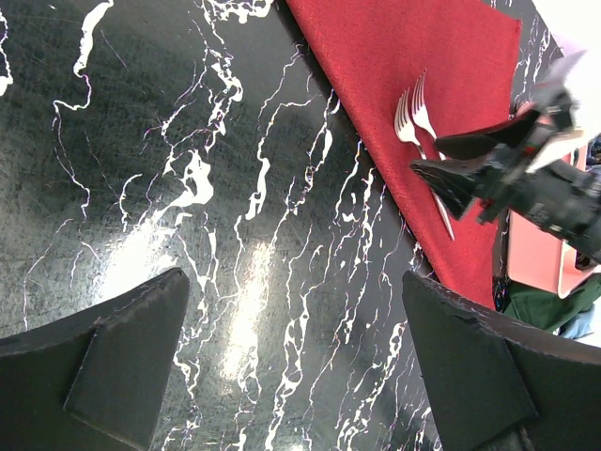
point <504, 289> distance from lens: 622 millimeters
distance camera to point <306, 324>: 359 millimeters
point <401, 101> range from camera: 384 millimeters
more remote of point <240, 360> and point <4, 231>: Point <240, 360>
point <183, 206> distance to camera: 267 millimeters
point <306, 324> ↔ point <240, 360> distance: 74 millimeters
